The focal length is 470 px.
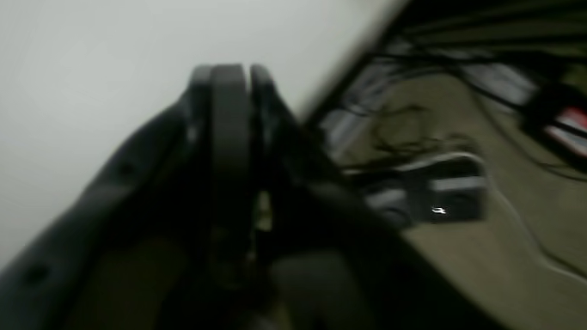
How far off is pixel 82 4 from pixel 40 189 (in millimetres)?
82

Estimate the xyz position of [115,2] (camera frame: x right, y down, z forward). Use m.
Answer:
(-0.070, -0.064, 0.172)

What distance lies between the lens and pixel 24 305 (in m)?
0.06

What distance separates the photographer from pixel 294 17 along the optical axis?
6.72 inches

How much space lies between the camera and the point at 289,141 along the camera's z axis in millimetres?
92

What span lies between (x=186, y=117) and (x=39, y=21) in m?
0.13

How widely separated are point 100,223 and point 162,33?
12.2cm

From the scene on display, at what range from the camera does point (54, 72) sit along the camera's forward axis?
18.1 cm

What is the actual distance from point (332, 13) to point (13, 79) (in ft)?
0.45

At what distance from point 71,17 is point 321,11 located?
0.328 feet

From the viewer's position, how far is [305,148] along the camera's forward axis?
0.09 m

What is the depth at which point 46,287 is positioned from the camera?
5.9 cm

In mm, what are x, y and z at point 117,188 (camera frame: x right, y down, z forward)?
(-30, 4, 77)

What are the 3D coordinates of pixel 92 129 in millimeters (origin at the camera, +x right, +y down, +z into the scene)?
(-83, -15, 184)

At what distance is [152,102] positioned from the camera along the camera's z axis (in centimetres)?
18.3

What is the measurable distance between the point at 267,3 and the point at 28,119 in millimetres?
113

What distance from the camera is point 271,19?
0.17m

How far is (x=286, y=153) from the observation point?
90 millimetres
